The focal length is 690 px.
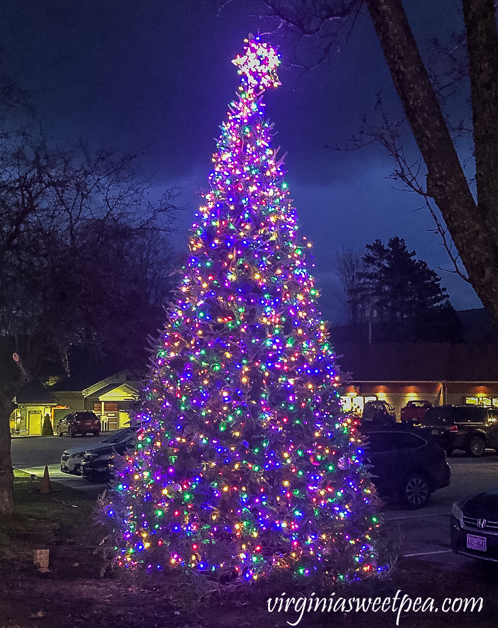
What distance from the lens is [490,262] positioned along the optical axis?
5051 mm

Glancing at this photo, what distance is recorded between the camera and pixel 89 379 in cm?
5422

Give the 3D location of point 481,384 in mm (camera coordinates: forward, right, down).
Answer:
(42781, 14447, 4354)

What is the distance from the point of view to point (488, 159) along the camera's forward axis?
17.3ft

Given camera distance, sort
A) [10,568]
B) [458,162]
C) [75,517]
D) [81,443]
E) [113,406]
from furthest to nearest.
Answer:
[113,406], [81,443], [75,517], [10,568], [458,162]

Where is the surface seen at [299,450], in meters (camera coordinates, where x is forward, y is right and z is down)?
(7.01, 0.51, 1.39)

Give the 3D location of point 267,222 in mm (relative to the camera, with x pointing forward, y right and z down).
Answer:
(7531, 206, -1000)

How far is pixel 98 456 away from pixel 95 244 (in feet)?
27.7

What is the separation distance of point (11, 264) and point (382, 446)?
7.76 metres

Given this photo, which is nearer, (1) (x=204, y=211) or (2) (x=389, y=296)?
(1) (x=204, y=211)

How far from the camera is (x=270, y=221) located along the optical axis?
296 inches

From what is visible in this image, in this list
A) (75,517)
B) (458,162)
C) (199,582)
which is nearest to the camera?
(458,162)

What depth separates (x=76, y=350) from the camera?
46281mm

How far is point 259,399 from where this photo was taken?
7.16m

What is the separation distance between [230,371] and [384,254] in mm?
65465

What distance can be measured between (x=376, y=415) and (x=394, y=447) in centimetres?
1588

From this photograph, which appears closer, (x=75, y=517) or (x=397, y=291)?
(x=75, y=517)

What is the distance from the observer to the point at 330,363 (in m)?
7.57

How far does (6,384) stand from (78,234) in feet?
9.35

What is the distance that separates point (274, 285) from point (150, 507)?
8.70 ft

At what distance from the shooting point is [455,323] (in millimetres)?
65938

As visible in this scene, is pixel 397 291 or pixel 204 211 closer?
pixel 204 211

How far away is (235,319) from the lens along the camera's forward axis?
7.33 meters
